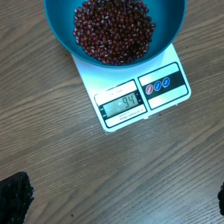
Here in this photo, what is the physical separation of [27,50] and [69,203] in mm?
258

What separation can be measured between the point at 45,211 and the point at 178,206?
0.213 meters

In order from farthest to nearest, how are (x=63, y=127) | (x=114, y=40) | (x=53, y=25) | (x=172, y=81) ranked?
1. (x=63, y=127)
2. (x=172, y=81)
3. (x=114, y=40)
4. (x=53, y=25)

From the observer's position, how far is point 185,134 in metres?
0.326

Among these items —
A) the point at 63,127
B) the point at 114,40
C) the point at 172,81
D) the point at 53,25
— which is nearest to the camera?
the point at 53,25

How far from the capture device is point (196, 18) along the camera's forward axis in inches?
13.26

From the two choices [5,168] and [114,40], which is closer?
[114,40]

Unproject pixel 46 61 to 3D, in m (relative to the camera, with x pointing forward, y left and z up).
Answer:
(0.341, 0.106, 0.083)

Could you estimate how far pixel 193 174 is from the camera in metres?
0.322

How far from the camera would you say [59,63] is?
1.115 feet

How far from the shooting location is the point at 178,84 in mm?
313

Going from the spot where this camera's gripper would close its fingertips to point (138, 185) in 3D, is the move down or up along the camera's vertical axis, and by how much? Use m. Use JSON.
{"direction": "down", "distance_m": 0.084}

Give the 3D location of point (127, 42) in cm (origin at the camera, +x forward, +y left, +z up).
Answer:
(28.4, -2.3, 9.8)

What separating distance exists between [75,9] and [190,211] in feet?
1.181

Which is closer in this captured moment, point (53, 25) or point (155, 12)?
point (53, 25)

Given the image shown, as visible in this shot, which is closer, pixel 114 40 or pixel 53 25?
pixel 53 25

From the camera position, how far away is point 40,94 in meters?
0.338

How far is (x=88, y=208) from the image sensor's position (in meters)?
0.324

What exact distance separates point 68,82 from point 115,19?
12.4cm

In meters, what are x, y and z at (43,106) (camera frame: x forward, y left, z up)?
(0.336, 0.110, 0.009)

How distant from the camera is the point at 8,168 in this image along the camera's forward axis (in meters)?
0.332

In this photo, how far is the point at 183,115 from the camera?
328 millimetres

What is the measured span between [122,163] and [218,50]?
0.252 m

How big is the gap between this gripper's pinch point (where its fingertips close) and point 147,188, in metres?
0.251

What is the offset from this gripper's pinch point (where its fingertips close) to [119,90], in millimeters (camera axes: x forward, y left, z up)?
(218, -4, 67)

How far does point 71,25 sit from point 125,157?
8.49 inches

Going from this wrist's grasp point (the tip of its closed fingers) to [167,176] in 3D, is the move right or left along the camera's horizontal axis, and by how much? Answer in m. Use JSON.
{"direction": "right", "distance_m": 0.083}
